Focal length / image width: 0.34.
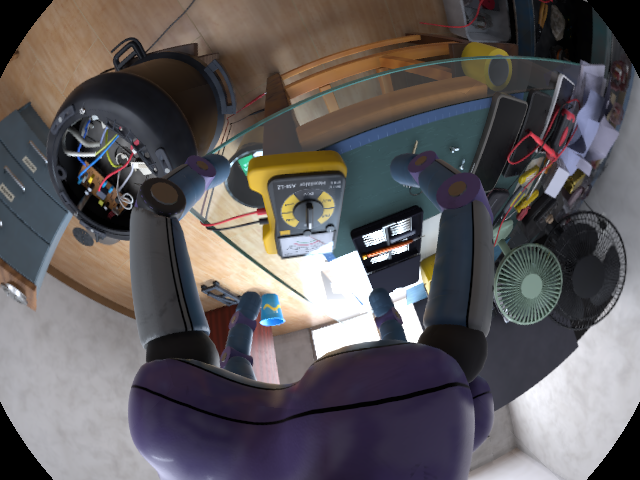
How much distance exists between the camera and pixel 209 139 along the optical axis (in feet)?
1.06

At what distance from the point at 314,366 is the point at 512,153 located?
1.202 ft

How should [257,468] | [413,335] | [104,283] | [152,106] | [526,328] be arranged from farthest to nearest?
[413,335], [104,283], [526,328], [152,106], [257,468]

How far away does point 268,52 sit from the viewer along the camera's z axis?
1.638ft

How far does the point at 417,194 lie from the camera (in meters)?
0.26

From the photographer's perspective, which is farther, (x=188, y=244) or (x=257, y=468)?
(x=188, y=244)

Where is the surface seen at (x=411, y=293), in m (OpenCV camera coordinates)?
(0.269, 0.157, 0.584)

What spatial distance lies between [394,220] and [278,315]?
1.60 m

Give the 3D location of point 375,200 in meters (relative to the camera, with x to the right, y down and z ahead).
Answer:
(0.067, -0.048, 0.252)

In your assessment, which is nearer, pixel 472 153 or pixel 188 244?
pixel 472 153

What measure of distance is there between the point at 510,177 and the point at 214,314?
7.236 ft

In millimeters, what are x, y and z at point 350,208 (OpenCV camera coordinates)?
(37, -38, 255)

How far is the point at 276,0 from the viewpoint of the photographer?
0.35m

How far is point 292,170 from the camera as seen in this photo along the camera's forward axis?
0.17 meters

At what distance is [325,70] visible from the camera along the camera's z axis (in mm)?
375

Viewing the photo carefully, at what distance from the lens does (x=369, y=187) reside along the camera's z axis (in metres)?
0.23

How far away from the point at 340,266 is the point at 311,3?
78.2 cm

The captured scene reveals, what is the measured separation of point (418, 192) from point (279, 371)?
3177 mm

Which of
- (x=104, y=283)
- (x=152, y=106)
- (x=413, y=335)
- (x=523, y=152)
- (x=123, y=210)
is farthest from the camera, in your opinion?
(x=413, y=335)

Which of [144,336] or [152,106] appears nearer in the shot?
[144,336]

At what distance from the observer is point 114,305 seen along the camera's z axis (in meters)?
1.46

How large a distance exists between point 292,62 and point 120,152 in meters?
0.60

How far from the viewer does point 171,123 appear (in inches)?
6.97
